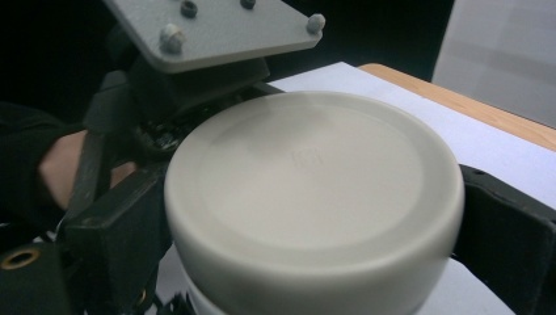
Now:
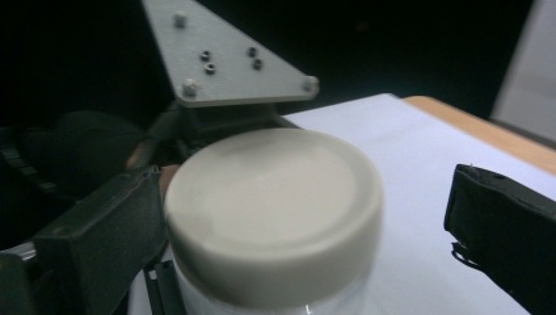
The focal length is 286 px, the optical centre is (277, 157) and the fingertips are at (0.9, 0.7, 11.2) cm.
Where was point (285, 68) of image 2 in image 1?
[281, 6]
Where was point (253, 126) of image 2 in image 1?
[234, 99]
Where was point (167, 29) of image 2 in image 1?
out of view
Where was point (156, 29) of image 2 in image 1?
out of view
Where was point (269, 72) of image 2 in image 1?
[263, 12]
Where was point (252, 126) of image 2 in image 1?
[233, 99]
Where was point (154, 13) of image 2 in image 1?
out of view
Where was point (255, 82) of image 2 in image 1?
[249, 26]
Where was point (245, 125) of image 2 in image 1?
[229, 96]
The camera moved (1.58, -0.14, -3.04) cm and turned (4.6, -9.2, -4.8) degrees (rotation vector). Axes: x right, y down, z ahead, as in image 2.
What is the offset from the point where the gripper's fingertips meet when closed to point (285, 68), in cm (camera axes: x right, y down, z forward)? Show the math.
In image 1: (281, 6)
Lens distortion: small
Without the rotation = (281, 6) rotated by (-4.6, 9.2, 4.8) degrees = (338, 35)
Disparity in x = 338 - 285 = 53 px
Pixels from centre = 338 - 277 = 61 px
Depth = (focal length * move right - pixels from centre * move ahead) / disparity = (286 * 1.58 - 61 * (-3.04)) / 53 = (451.88 - (-185.44)) / 53 = 637.32 / 53 = 12.0 cm
Right of the camera = (x - centre x) * depth / focal length = (285 - 277) * 12.0 / 286 = 0.3 cm
Down from the camera = (y - centre y) * depth / focal length = (68 - 157) * 12.0 / 286 = -3.7 cm
Offset = (right, down, depth) - fingertips = (0.3, -3.7, 12.0) - (0.9, 0.7, 11.2) = (-0.6, -4.4, 0.8) cm
Between the fingers? no
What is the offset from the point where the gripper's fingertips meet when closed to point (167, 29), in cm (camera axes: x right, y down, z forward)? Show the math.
In image 1: out of view, so can't triangulate
Estimated depth ≈ 12.0 cm
Right of the camera = (x - centre x) * depth / focal length = (167 - 277) * 12.0 / 286 = -4.6 cm
Down from the camera = (y - centre y) * depth / focal length = (29 - 157) * 12.0 / 286 = -5.4 cm
Offset = (right, down, depth) - fingertips = (-4.6, -5.4, 12.0) - (0.9, 0.7, 11.2) = (-5.5, -6.1, 0.8) cm
Between the fingers? no
